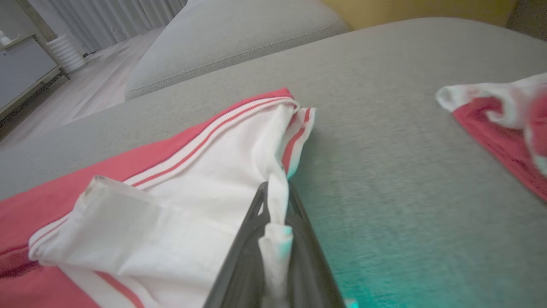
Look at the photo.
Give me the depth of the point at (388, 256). I'd estimate 3.7 inches.
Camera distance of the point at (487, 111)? Somewhere near 4.7 inches.
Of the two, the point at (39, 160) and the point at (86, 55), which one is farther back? It would be the point at (86, 55).
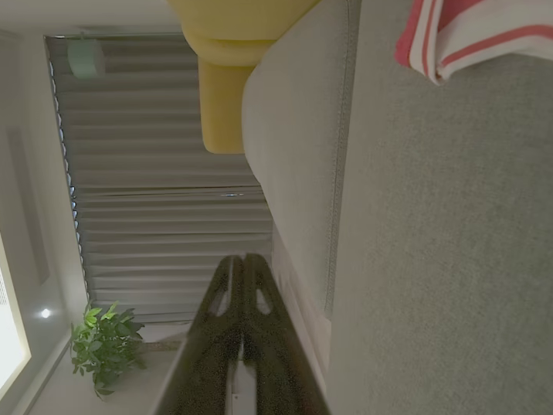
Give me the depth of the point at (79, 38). I'd estimate 115.5 inches.
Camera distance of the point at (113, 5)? Somewhere near 89.1 inches.
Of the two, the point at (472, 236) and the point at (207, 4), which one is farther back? It would be the point at (207, 4).
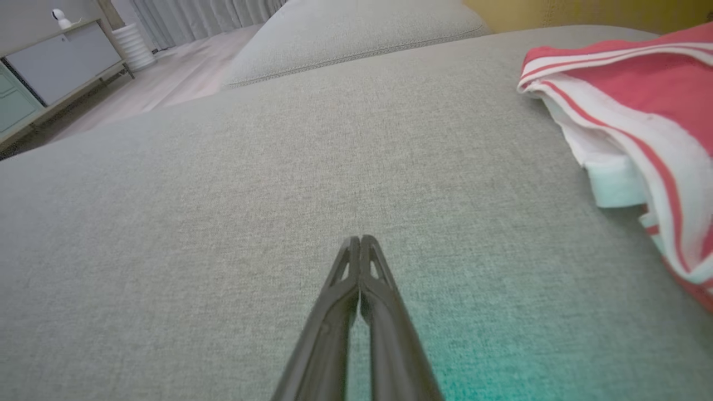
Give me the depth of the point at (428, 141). I'd estimate 6.9 inches.
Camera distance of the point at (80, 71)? Somewhere near 75.1 inches.
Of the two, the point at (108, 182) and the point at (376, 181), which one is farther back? It would be the point at (108, 182).
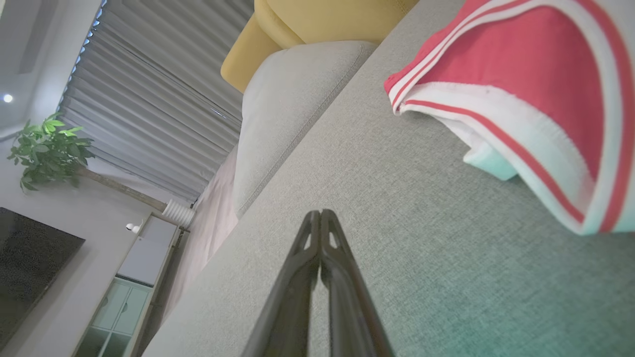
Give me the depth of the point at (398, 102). I'd estimate 7.4 inches.
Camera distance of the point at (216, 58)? Somewhere near 120.7 inches.
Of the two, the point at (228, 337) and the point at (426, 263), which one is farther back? It would be the point at (228, 337).
